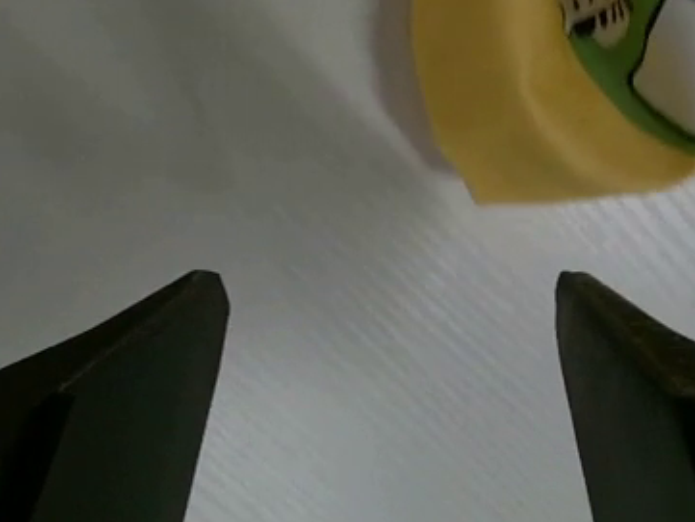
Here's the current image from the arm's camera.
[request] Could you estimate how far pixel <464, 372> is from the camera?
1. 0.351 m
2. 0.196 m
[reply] 2.
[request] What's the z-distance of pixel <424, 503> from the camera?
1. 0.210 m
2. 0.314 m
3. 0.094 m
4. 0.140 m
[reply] 1.
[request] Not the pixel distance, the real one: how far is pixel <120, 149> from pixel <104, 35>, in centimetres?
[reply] 2.3 cm
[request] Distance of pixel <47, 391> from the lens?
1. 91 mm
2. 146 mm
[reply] 1.
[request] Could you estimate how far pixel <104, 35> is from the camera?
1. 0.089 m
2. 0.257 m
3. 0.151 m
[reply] 3.
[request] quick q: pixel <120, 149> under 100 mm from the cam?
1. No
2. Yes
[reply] 1.
